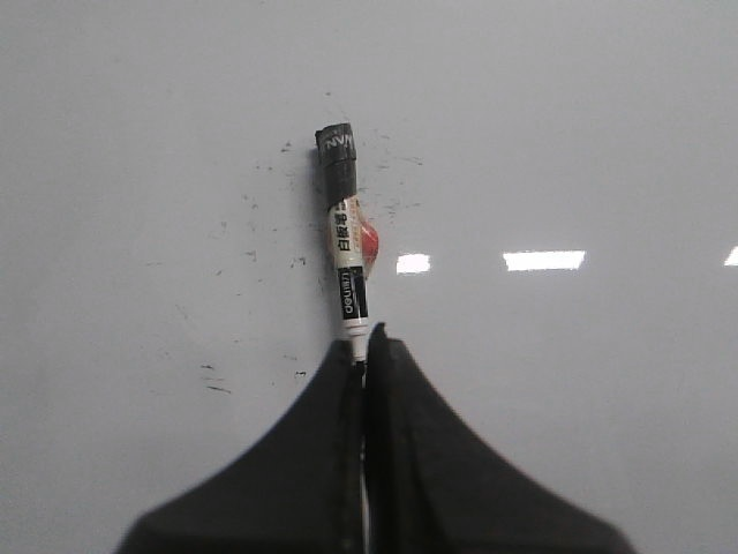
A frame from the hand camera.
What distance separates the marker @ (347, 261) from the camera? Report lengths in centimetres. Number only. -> 23.6
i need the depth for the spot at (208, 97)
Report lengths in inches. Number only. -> 13.6
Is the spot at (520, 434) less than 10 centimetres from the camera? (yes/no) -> No
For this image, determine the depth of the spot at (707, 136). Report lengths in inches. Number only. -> 13.5
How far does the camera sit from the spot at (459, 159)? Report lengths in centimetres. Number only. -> 34.5
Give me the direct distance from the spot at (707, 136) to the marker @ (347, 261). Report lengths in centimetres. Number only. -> 25.0
